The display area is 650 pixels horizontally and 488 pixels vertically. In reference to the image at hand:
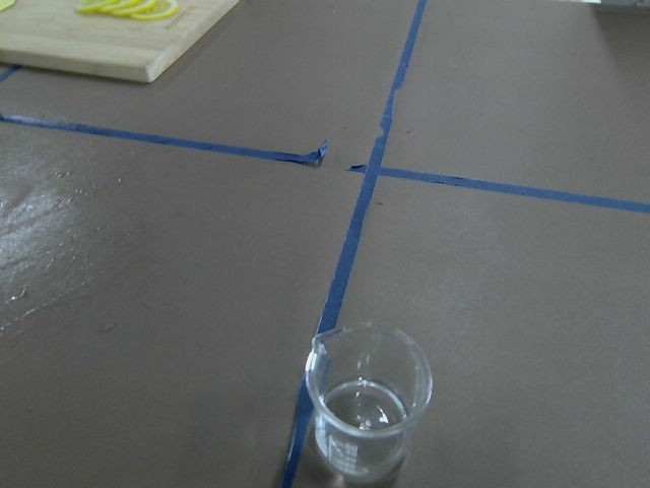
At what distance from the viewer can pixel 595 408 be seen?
0.785 ft

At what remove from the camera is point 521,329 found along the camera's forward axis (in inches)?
10.67

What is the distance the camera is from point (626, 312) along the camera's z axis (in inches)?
10.95

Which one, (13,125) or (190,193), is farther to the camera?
(13,125)

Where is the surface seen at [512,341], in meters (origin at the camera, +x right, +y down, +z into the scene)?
(0.105, 0.056, 0.266)

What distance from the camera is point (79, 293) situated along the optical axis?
0.952 feet

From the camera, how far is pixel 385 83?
0.46 meters

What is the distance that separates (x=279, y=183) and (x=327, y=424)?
21.0cm

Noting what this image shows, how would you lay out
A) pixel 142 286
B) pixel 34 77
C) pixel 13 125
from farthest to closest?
pixel 34 77 → pixel 13 125 → pixel 142 286

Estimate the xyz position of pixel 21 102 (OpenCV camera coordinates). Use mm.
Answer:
(-289, -133, 444)

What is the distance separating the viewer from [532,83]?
18.12 inches

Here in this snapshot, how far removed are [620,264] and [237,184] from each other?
0.889 feet

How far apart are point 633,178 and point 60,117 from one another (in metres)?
0.49

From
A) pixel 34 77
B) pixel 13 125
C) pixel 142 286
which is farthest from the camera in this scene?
pixel 34 77

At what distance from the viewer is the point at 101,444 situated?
0.23 metres

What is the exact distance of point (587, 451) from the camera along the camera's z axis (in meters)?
0.23

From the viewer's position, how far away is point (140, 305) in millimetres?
284

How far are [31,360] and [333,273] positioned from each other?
0.18m

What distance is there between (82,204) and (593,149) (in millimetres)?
405

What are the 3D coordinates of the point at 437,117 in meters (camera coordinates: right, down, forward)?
(0.100, -0.112, 0.422)

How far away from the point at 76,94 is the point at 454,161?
362 mm

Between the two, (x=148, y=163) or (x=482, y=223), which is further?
(x=148, y=163)

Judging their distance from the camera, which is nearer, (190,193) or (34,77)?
(190,193)
